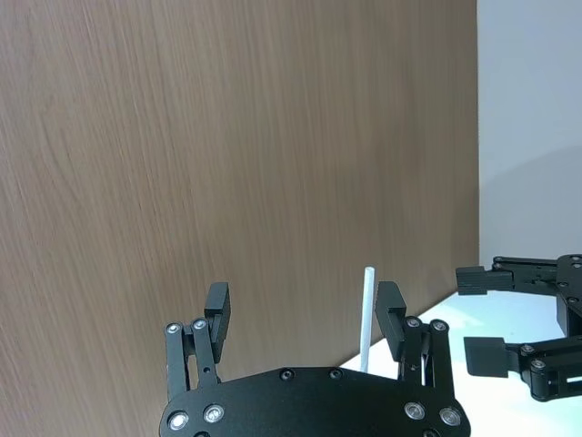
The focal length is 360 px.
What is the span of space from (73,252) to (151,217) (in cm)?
7.1

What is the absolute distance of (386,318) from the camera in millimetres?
152

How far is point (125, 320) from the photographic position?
0.332 meters

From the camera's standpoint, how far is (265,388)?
11.6cm

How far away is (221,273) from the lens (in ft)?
1.266

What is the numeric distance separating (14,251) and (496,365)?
33.4 centimetres

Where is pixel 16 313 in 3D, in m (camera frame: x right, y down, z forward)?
(-0.217, 0.074, 0.281)

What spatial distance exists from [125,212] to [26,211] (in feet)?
0.237

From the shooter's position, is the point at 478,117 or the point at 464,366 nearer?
the point at 464,366

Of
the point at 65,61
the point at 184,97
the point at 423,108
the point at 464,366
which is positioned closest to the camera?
the point at 65,61

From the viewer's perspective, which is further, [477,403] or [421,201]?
[421,201]

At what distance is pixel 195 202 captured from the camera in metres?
0.359

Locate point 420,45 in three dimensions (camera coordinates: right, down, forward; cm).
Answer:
(19.4, -26.0, 52.9)

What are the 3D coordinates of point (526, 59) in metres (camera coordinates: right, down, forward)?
(0.379, -0.258, 0.567)

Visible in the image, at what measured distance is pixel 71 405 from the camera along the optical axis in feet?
1.031

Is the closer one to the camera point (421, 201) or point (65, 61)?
point (65, 61)

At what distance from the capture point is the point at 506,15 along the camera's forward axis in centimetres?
57.0

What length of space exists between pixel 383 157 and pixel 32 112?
41.2cm

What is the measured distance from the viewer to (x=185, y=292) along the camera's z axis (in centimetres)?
36.4

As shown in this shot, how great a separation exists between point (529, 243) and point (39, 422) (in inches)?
29.67

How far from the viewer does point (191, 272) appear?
36.5cm

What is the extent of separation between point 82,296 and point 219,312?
8.40 inches

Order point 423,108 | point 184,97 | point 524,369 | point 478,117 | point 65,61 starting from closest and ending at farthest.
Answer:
point 524,369, point 65,61, point 184,97, point 423,108, point 478,117
